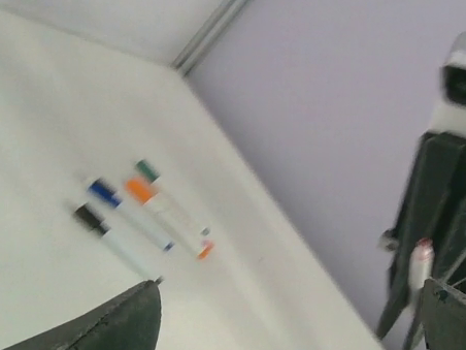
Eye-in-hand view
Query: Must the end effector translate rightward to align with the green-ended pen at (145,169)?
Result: No.
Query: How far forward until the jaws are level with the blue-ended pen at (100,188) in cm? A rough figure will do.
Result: About 25 centimeters along the axis.
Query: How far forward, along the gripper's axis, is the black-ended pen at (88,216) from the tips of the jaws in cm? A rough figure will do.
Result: 20 centimeters.
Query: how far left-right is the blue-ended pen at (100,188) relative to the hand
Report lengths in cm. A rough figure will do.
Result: About 20 centimeters to the left, I think.
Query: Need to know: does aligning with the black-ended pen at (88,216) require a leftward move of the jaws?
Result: Yes.
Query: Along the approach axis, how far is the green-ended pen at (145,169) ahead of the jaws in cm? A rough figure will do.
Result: About 33 centimeters.
